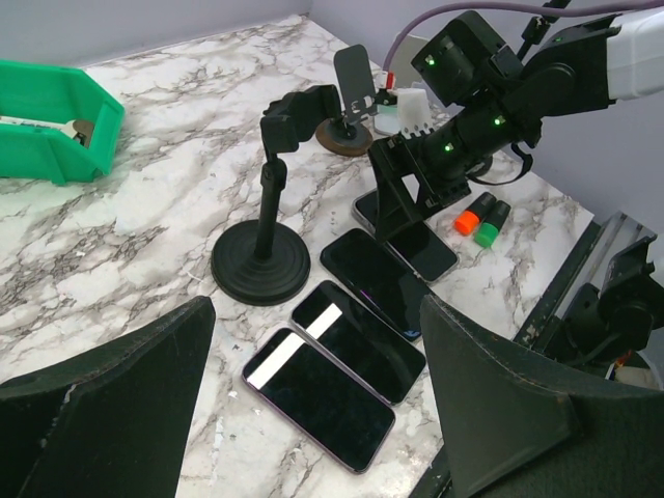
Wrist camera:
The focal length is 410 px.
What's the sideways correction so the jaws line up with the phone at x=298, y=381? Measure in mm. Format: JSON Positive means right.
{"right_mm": -29}
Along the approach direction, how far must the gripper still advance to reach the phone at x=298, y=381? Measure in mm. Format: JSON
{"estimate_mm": 76}
